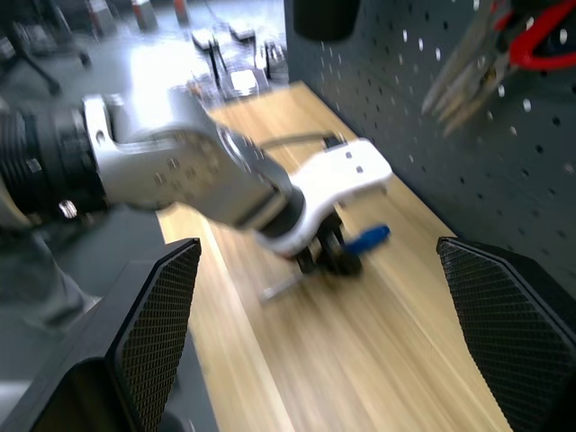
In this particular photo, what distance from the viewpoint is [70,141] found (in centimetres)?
17.9

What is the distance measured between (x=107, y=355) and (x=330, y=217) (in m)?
0.25

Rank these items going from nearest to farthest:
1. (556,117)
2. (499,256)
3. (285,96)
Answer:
(499,256), (556,117), (285,96)

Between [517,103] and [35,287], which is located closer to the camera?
[517,103]

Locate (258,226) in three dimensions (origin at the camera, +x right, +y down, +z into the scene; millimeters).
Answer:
(-18, 8, 264)

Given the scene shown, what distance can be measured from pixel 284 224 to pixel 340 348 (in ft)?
0.41

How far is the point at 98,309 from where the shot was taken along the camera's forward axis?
67 mm

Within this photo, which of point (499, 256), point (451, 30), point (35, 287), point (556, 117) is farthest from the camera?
point (35, 287)

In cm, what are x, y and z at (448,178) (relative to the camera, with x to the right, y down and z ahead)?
(16.6, -3.8, 35.4)

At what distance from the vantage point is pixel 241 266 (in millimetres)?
366

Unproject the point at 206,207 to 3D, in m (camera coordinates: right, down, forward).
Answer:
(-0.048, -0.005, 0.225)

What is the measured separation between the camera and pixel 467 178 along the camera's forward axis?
329 millimetres

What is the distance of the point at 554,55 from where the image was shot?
200mm

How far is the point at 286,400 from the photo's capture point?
0.934ft

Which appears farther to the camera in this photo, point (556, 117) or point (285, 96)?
point (285, 96)

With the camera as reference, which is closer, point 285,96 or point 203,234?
point 203,234

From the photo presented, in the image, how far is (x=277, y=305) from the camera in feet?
1.10

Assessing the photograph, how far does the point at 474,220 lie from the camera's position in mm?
340

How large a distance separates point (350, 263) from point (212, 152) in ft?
0.62

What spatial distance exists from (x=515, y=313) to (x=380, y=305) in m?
0.27

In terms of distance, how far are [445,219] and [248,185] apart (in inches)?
9.90

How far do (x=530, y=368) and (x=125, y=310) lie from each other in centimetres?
7.8

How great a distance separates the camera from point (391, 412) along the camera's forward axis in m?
0.28
